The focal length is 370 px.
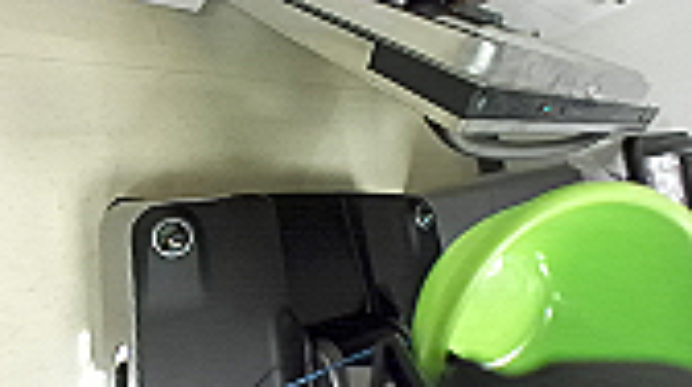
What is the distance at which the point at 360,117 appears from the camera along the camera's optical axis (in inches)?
45.94

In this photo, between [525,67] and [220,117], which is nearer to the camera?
[525,67]

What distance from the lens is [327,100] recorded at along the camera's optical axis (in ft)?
3.598

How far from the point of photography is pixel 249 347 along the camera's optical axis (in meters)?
0.558

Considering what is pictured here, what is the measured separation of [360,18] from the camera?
0.455m

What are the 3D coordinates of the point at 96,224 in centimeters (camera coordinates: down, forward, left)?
(6.1, 73.6, 49.2)

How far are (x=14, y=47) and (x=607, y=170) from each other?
1176mm

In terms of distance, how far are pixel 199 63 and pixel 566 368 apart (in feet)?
3.081

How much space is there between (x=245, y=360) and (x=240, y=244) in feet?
0.560

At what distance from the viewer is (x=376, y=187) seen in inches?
46.00

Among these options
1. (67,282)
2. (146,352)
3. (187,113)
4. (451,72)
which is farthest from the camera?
(187,113)

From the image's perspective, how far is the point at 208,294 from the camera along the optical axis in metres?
0.547

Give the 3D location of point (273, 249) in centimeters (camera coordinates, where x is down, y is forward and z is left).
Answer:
(9.2, 61.9, 11.9)

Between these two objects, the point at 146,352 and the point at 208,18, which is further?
the point at 208,18

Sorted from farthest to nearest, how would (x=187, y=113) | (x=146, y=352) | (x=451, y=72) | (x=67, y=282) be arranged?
(x=187, y=113) → (x=67, y=282) → (x=146, y=352) → (x=451, y=72)

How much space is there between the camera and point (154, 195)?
31.56 inches

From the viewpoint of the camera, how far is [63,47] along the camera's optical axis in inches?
29.24

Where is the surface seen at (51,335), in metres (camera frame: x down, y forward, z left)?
(0.257, 0.671, 0.531)

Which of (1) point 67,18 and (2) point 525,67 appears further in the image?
(1) point 67,18

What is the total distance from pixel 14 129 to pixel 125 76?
8.76 inches

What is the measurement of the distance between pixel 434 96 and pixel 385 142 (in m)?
0.856

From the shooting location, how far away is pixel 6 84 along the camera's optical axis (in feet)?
2.260

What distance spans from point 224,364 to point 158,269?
16.5 cm
